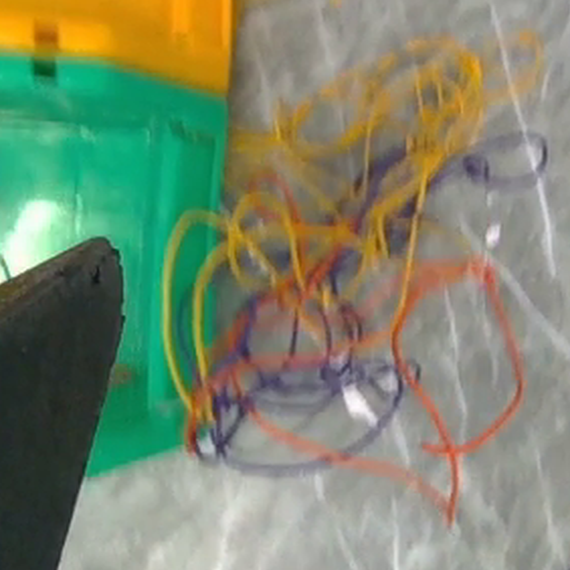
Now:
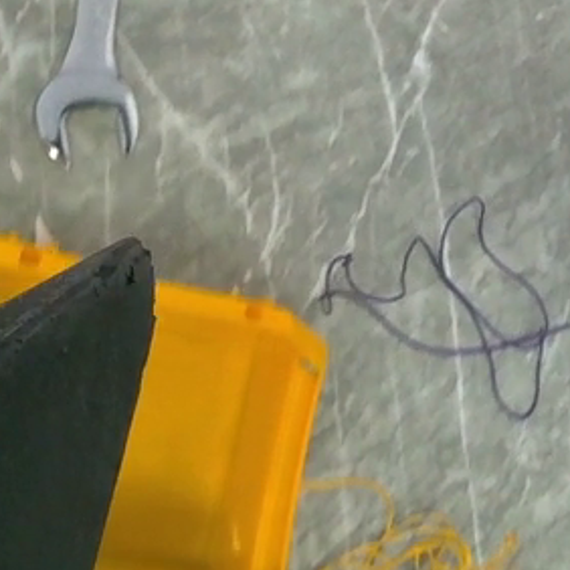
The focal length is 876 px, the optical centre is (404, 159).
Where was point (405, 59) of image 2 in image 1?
out of view
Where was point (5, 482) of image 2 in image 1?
on the gripper
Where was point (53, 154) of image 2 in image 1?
out of view
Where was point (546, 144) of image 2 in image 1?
out of view
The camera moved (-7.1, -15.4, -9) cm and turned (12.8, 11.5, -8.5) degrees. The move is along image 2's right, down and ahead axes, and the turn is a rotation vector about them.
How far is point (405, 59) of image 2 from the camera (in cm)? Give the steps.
Match in image 1: out of view, so can't triangulate
Depth by eye ≈ 51.6 cm
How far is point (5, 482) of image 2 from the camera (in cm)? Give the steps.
Match in image 1: it moves with the camera, so can't triangulate
Depth by eye ≈ 9.4 cm
